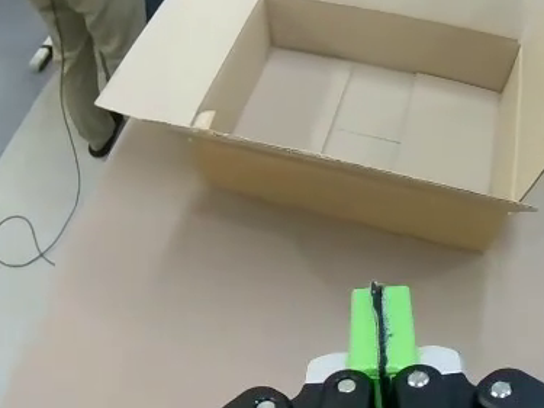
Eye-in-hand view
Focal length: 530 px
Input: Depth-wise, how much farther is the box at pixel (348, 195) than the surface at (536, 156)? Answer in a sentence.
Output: The depth of the box at pixel (348, 195) exceeds that of the surface at (536, 156) by 11.4 cm.
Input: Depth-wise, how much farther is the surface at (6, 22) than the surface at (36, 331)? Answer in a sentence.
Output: The depth of the surface at (6, 22) exceeds that of the surface at (36, 331) by 169.5 cm.
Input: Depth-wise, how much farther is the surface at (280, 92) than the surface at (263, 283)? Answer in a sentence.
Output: The depth of the surface at (280, 92) exceeds that of the surface at (263, 283) by 12.6 cm.
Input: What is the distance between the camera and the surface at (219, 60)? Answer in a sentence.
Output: Looking through the camera, the surface at (219, 60) is about 61.6 cm away.
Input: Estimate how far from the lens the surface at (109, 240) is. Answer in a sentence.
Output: The z-distance from the camera to the surface at (109, 240) is 63.9 cm.
